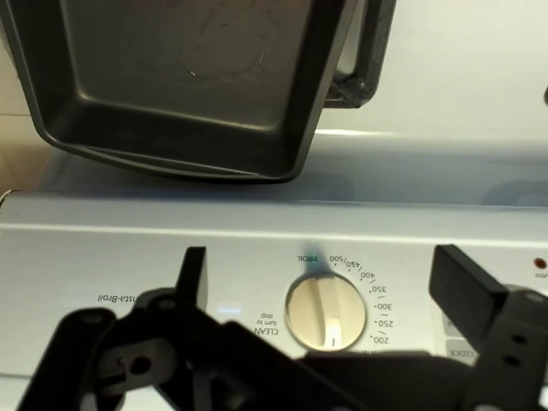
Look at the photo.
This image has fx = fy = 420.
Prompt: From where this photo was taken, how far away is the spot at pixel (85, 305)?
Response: 27.9 cm

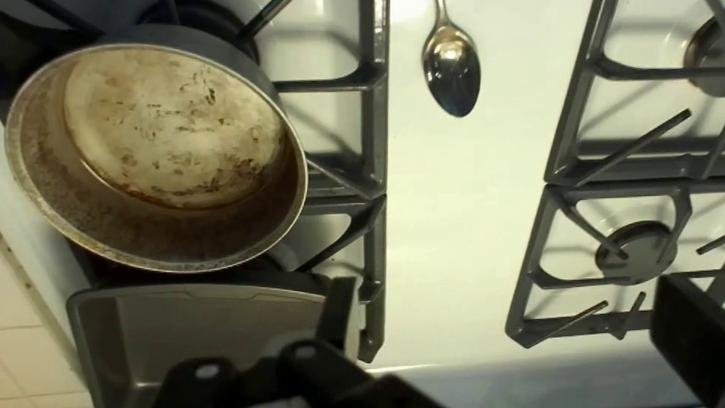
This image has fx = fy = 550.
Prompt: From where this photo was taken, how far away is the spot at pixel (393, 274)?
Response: 53.9 cm

